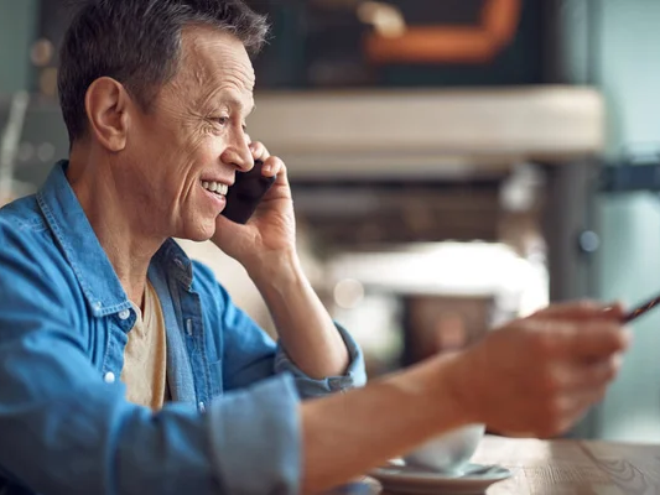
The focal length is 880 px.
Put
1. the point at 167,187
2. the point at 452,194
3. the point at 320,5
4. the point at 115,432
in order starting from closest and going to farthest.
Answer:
the point at 115,432 < the point at 167,187 < the point at 320,5 < the point at 452,194

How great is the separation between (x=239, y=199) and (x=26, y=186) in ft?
12.6

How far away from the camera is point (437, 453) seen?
959 millimetres

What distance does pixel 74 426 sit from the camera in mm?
736

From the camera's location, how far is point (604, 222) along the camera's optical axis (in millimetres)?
5458

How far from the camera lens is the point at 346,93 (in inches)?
217

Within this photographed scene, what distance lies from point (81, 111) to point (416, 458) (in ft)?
2.10

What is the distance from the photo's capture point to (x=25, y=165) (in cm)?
495

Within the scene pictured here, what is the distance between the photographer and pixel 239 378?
142cm

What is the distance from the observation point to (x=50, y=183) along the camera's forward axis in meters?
1.11

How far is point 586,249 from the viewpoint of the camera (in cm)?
524

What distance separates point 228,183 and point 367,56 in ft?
17.0

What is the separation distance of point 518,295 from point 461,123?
10228 millimetres

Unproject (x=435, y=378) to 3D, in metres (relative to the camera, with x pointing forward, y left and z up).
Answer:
(0.74, -0.09, -0.11)

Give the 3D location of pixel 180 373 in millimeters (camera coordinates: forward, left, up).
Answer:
(1217, 208, -174)

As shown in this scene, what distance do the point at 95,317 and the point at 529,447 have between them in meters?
0.75

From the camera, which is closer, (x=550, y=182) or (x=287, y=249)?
(x=287, y=249)

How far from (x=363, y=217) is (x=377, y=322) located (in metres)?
6.91

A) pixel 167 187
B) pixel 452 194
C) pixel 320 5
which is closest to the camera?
pixel 167 187

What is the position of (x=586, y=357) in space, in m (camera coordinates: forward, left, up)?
(0.71, -0.21, -0.09)

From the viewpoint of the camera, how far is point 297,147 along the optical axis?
547 centimetres

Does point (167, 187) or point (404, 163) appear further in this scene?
point (404, 163)

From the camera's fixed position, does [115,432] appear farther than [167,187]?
No
